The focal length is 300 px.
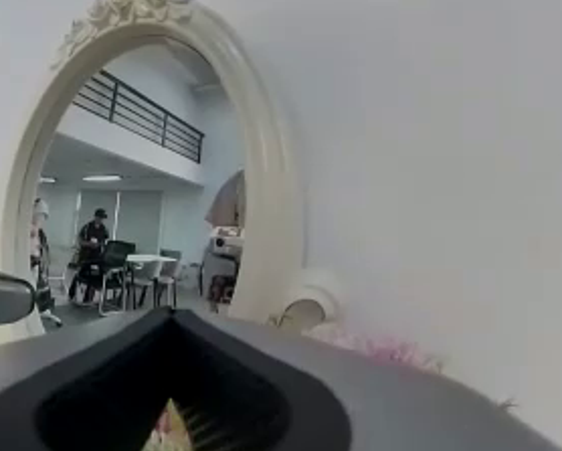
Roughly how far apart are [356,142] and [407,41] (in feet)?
0.41

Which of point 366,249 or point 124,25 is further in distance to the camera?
point 124,25

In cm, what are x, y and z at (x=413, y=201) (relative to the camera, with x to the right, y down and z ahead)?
(12.0, -1.9, 28.6)

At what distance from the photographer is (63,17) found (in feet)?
1.41

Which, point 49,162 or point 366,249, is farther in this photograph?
point 49,162

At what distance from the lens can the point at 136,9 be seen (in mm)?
338

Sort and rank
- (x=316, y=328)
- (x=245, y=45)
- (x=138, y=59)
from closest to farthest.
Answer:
(x=316, y=328), (x=245, y=45), (x=138, y=59)

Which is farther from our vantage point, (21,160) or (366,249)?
(21,160)

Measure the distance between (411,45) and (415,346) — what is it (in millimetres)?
282

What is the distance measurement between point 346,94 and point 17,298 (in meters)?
0.33

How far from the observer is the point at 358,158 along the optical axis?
0.29m

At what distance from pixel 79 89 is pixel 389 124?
1.612 feet

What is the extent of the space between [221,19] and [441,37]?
0.815 feet

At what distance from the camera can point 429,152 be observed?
0.939 feet

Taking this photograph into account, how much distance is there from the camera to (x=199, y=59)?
0.35 metres

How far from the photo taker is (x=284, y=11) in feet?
1.04

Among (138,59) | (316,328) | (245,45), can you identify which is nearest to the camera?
(316,328)

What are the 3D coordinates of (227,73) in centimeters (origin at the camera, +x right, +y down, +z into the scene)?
(-5.1, -16.4, 30.4)

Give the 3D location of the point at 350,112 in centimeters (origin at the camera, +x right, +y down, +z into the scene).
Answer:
(7.2, -10.8, 29.8)

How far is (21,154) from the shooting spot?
0.40m

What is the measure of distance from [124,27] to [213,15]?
0.16m

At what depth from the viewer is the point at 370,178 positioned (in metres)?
0.29

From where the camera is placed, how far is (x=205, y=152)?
0.35 metres
